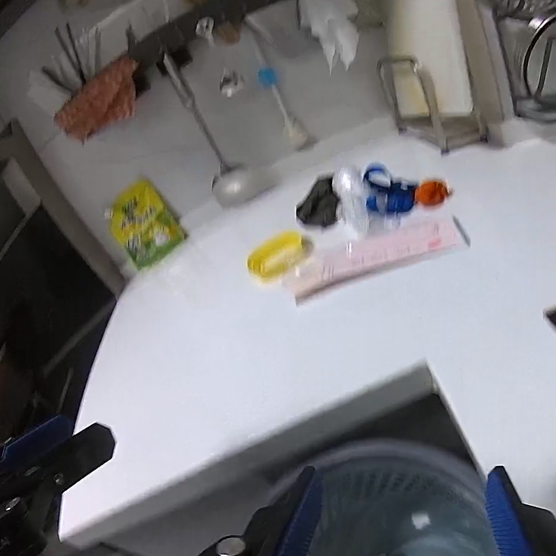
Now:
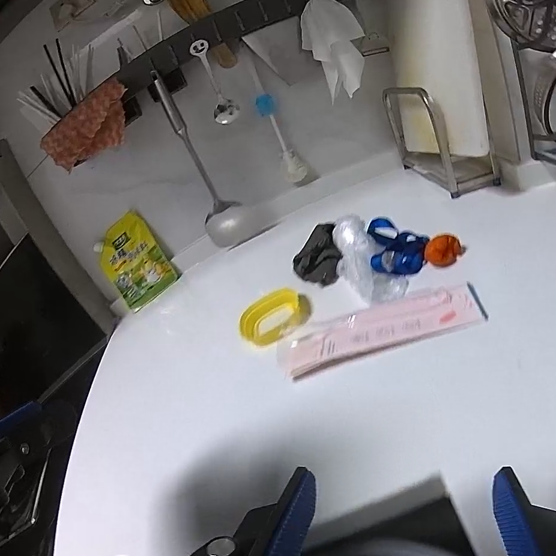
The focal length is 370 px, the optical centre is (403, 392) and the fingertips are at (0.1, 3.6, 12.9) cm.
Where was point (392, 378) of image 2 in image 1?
[385, 291]
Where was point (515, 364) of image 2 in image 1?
[494, 276]
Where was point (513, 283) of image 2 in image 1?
[494, 217]
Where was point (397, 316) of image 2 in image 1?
[389, 244]
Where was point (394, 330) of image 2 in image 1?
[387, 254]
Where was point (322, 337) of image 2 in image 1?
[322, 263]
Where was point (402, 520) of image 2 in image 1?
[394, 416]
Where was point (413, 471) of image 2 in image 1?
[402, 362]
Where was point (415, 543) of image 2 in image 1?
[408, 442]
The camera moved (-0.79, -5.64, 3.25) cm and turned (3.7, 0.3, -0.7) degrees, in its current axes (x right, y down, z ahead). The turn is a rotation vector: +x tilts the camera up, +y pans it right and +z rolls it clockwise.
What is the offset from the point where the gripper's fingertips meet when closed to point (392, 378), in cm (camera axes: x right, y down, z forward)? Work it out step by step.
Same point in image 1: (385, 291)
Lens distortion: small
With the camera's turn undone = (385, 291) rotated by (-3.7, -0.3, 0.7) degrees = (384, 316)
Parallax in y = 316 - 378 = -62 px
Pixels from centre = 316 - 392 = -76 px
Depth = (focal length · move down - pixels from centre · move ahead) / parallax = (370 · (-5.64) - (-76) · 3.25) / (-62) = (-2086.8 - (-247)) / (-62) = -1839.8 / (-62) = 29.7 cm
Right of the camera = (x - centre x) · depth / focal length = (392 - 403) · 29.7 / 370 = -0.9 cm
Down from the camera = (y - centre y) · depth / focal length = (378 - 392) · 29.7 / 370 = -1.1 cm
From the fingertips = (right, down, depth) - fingertips = (-0.9, -1.1, 29.7) - (0.1, 3.6, 12.9) = (-1.0, -4.7, 16.8) cm
Between the fingers? no
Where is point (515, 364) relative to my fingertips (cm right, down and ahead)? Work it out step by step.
Same point in image 1: (494, 276)
Lens distortion: too large to triangulate
Depth ≈ 26.7 cm
Right of the camera ≈ 8.4 cm
Down from the camera ≈ -2.0 cm
From the fingertips = (right, down, depth) - fingertips = (8.4, -2.0, 26.7) - (0.1, 3.6, 12.9) = (8.3, -5.6, 13.8) cm
Between the fingers? no
